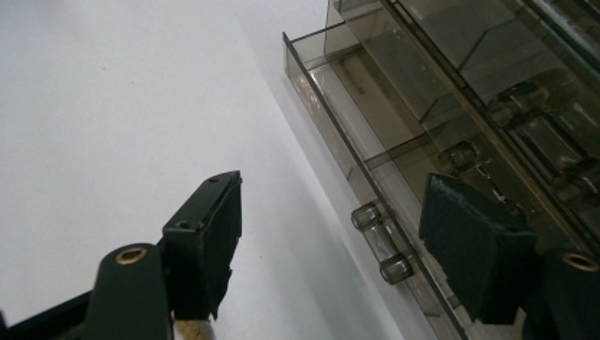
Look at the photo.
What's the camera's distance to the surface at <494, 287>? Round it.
7 cm
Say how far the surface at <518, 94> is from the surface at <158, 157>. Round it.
16 cm
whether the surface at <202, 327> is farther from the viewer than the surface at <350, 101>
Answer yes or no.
no
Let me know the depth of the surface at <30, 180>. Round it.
17 cm
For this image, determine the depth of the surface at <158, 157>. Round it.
17 cm
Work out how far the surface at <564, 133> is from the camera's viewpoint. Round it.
8 cm
